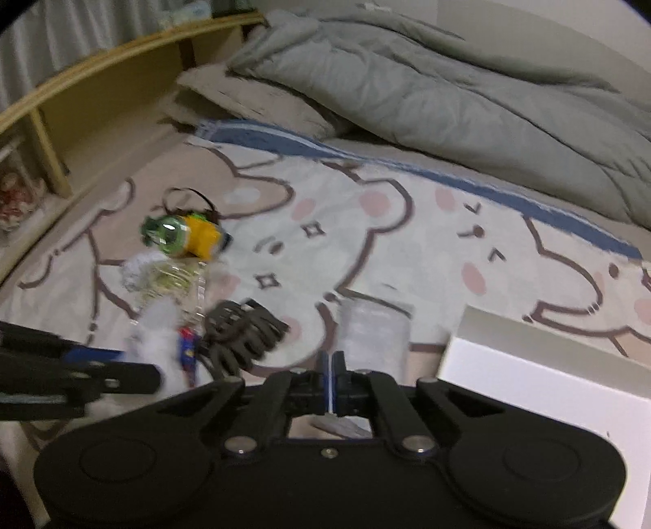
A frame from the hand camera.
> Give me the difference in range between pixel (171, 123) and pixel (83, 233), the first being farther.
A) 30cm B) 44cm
A) 30cm
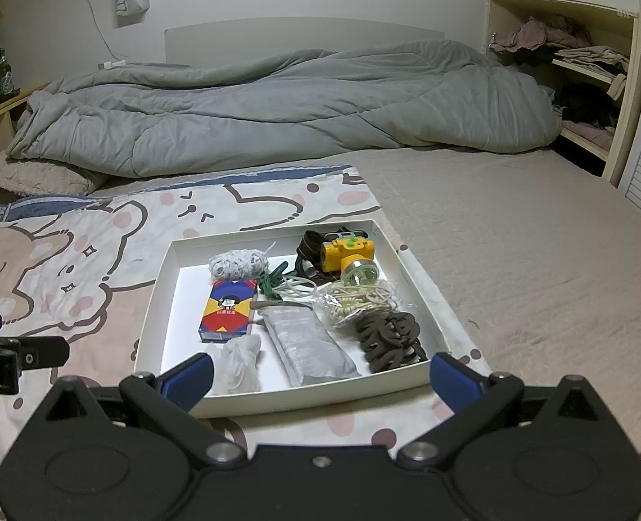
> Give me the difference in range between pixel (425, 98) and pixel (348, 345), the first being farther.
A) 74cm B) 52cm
B) 52cm
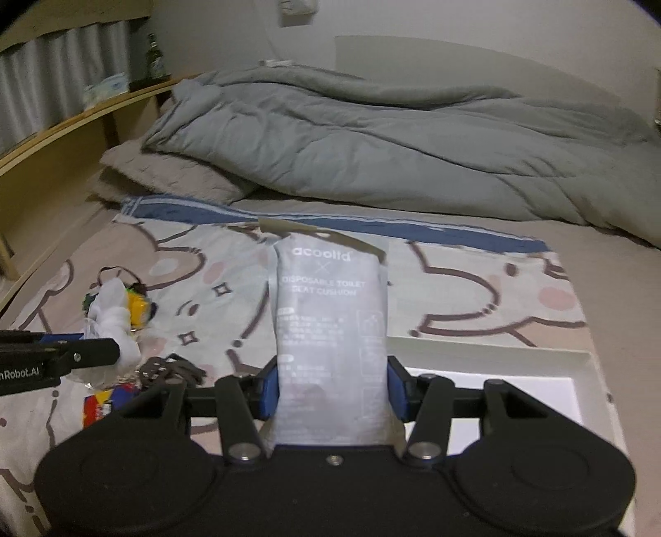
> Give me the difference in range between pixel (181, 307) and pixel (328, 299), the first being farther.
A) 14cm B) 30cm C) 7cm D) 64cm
B) 30cm
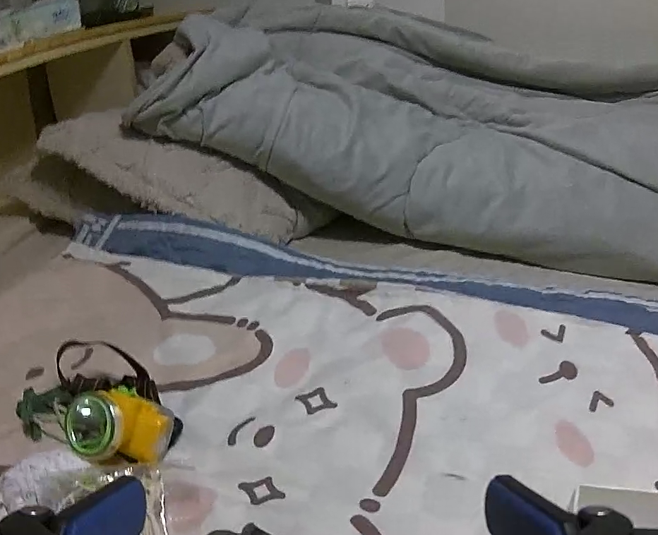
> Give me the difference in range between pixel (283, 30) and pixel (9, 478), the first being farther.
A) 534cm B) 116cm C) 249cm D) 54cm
D) 54cm
